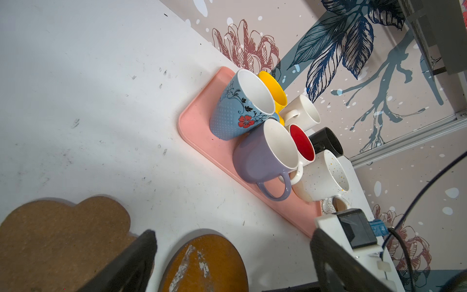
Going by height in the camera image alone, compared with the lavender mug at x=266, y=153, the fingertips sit lower.
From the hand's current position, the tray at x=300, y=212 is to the right.
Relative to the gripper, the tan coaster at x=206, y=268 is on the left.
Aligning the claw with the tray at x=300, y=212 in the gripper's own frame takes 15 centimetres right and 20 centimetres down.
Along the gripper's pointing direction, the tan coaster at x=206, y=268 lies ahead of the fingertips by 5 centimetres.
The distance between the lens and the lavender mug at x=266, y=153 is 24 centimetres.
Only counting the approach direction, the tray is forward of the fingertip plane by 20 centimetres.
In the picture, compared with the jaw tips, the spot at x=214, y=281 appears lower.
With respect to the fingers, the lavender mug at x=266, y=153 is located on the right.
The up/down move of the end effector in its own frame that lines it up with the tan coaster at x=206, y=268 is 12 centimetres down.
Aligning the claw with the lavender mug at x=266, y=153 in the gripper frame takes 5 centimetres right and 4 centimetres down.
